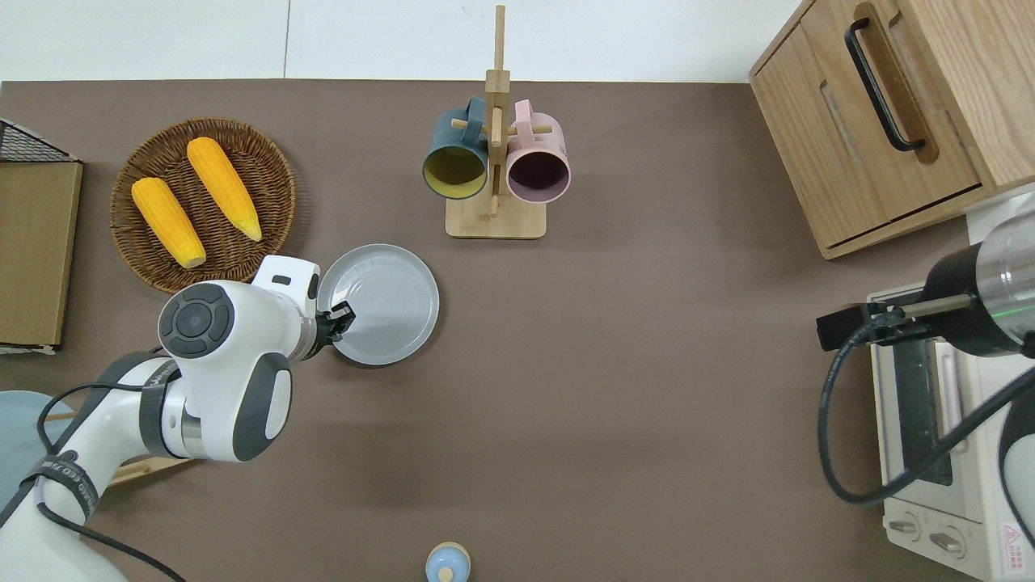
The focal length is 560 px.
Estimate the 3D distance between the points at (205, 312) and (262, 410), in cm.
10.7
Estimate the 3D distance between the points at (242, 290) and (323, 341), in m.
0.194
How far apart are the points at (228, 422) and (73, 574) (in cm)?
16.3
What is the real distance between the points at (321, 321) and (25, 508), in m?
0.335
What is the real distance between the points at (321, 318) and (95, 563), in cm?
36.2
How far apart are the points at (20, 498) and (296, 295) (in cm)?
29.3
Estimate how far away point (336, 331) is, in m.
0.815
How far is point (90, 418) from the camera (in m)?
0.512
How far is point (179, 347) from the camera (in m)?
0.496
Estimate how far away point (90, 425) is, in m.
0.507
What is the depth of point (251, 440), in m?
0.535
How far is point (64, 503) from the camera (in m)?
0.454
